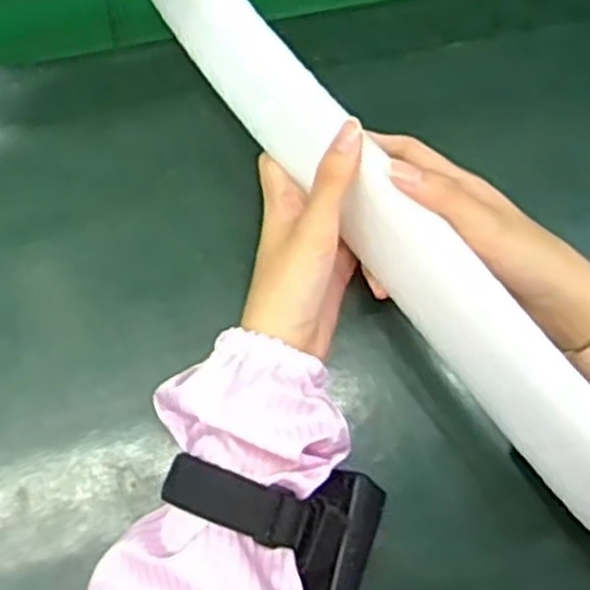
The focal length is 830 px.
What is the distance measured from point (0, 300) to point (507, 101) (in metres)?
0.331

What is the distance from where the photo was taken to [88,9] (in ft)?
1.709

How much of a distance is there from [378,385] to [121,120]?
0.218 meters

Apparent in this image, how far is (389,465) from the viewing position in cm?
46.1

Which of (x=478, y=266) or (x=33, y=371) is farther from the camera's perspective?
(x=33, y=371)

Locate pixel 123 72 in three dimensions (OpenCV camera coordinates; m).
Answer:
(-0.106, -0.137, 0.493)

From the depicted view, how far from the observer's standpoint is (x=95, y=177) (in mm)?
489

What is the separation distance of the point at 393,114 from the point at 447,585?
26.8 centimetres

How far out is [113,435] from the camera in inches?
17.98

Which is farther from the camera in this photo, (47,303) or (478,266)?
(47,303)

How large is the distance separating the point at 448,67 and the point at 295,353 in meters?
0.226

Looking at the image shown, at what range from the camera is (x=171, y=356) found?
46.7 centimetres

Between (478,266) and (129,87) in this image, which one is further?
(129,87)

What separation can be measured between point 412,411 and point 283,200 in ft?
0.451

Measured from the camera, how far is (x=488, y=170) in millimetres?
522

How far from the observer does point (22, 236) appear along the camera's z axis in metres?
0.479

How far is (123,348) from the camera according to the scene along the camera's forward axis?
470mm

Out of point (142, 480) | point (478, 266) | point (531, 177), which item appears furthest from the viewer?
point (531, 177)

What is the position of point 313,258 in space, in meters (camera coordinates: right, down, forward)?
(0.009, -0.019, 0.415)

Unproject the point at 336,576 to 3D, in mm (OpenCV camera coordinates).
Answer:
(18, 129, 412)

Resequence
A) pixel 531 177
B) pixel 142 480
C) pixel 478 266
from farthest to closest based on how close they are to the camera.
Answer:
pixel 531 177
pixel 142 480
pixel 478 266

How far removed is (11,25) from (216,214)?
19.4 cm

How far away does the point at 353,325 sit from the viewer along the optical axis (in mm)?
481
